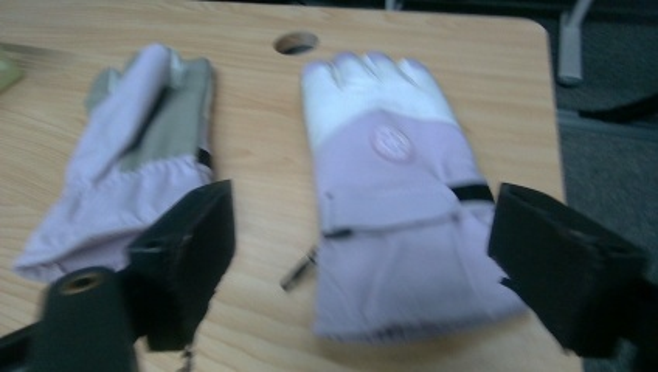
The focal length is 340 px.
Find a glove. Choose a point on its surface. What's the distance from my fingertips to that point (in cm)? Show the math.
Where the fingertips would meet: pixel (355, 205), depth ~ 11.2 cm
Glove: pixel (410, 287), depth ~ 16.1 cm
Forward = object depth - fingertip depth = 16.1 - 11.2 = 4.9 cm
Right of the fingertips ~ 3.0 cm
Down from the fingertips ~ 4.2 cm
Straight-line distance = sqrt(forward**2 + right**2 + down**2) = sqrt(4.9**2 + 3.0**2 + 4.2**2) = 7.1 cm
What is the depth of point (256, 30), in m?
0.398
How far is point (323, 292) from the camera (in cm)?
17.4
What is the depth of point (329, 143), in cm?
22.5
